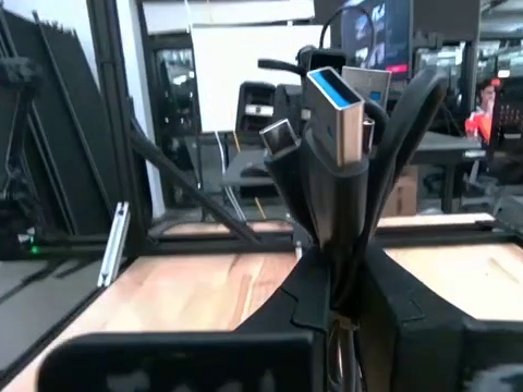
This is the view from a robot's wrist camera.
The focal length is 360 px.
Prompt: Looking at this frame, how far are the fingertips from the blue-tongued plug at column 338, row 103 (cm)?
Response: It's 5.1 centimeters.

